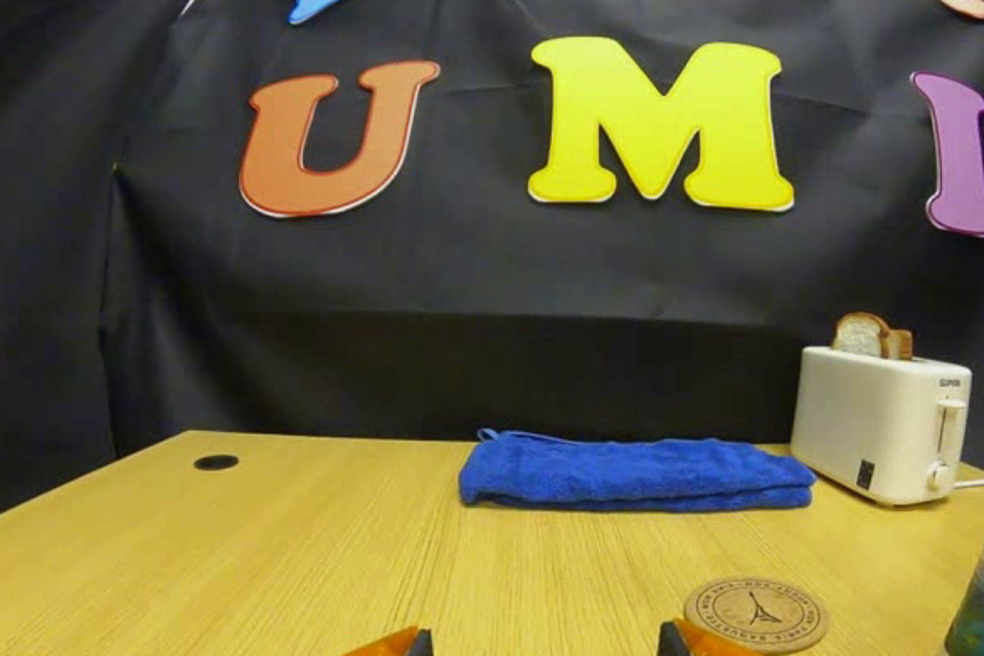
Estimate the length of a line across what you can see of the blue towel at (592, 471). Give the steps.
Real span ≈ 32.5 cm
Opposite edges: (463, 466), (813, 482)
Apparent span = sqrt((813 - 463)^2 + (482 - 466)^2) = 350 px
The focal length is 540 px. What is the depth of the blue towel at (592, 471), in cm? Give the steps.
Depth = focal length * real span / apparent span = 540 * 32.5 / 350 = 50.1 cm
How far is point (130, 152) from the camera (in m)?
0.58
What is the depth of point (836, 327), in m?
0.60
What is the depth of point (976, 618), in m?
0.12
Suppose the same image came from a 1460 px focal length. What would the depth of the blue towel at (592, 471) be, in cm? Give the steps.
Depth = focal length * real span / apparent span = 1460 * 32.5 / 350 = 135.6 cm
